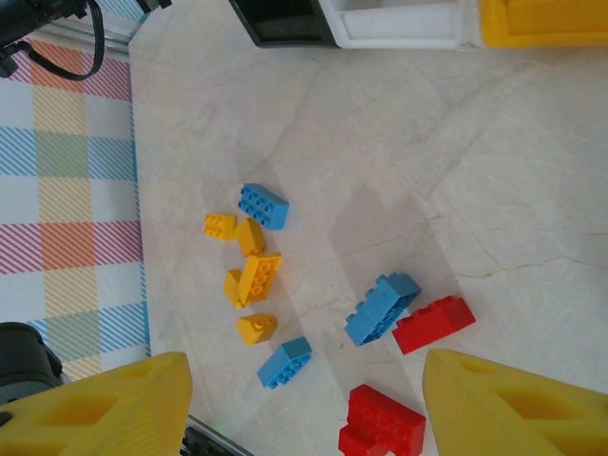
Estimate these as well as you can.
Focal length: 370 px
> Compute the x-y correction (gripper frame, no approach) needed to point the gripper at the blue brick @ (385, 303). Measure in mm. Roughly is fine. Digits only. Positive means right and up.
(62, -101)
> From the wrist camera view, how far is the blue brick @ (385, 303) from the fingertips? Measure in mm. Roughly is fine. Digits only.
199
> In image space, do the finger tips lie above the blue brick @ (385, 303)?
no
